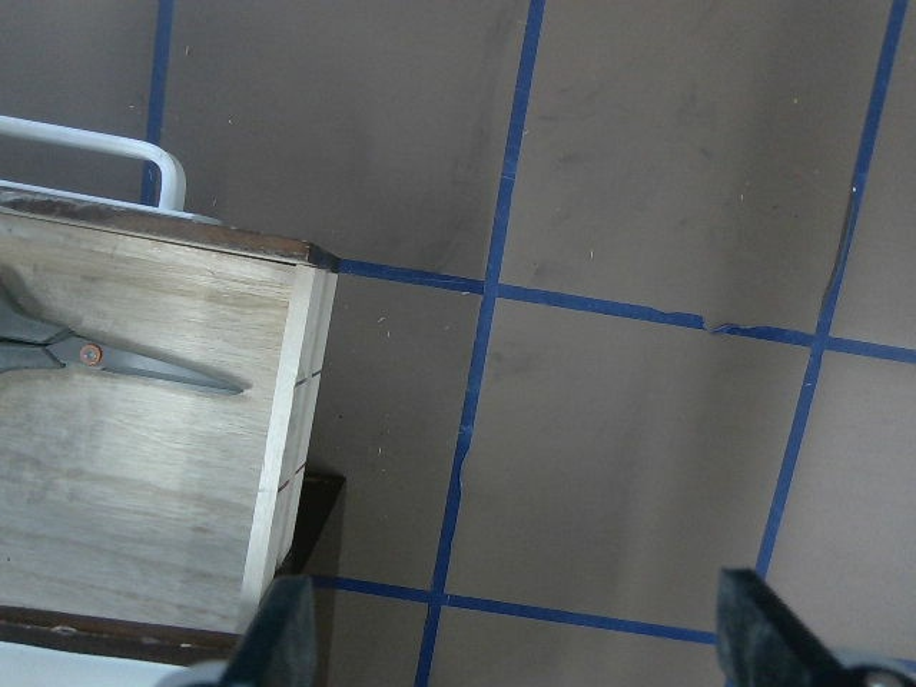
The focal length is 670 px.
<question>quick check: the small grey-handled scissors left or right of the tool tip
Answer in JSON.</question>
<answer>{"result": "left"}</answer>
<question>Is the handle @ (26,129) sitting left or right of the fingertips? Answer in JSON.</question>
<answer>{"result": "left"}</answer>
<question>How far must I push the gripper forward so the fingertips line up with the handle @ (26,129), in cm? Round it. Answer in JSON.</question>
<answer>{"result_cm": 17}</answer>
